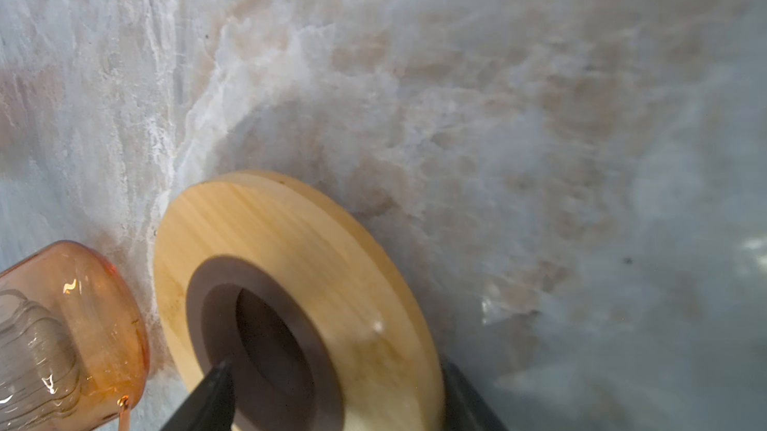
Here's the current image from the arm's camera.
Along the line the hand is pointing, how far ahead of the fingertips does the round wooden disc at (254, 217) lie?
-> 10 millimeters
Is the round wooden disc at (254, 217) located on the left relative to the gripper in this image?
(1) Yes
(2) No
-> 1
